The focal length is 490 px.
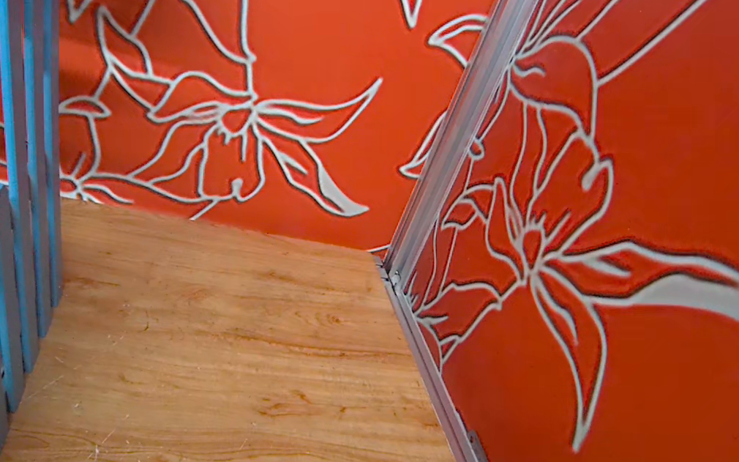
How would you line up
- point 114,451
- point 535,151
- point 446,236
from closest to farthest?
point 114,451 → point 535,151 → point 446,236

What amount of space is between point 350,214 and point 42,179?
42.4 centimetres

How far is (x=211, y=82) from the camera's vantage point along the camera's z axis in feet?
1.874

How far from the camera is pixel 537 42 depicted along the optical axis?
577 millimetres

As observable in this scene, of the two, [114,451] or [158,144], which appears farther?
[158,144]

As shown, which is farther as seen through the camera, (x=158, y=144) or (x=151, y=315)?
(x=158, y=144)

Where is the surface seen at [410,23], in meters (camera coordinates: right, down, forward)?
(0.042, -0.220, 0.599)

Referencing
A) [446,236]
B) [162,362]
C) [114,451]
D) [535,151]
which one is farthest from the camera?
[446,236]

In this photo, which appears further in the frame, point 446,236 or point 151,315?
point 446,236

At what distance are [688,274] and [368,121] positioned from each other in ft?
1.261

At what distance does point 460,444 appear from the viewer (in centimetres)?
51.0

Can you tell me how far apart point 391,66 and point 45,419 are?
502mm

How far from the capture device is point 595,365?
16.92 inches

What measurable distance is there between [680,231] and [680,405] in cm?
11.4

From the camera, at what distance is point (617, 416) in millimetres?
402

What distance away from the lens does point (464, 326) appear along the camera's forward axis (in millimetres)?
604

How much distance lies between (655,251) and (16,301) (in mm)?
465

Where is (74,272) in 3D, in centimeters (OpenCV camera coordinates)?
(-30.3, 3.9, 46.3)

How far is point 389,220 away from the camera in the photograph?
0.725 meters

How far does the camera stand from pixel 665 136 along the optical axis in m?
0.414

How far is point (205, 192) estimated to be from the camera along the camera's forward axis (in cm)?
63.3

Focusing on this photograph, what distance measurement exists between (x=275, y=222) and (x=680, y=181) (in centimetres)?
45.8

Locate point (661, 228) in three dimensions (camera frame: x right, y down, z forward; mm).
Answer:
(213, 1, 402)
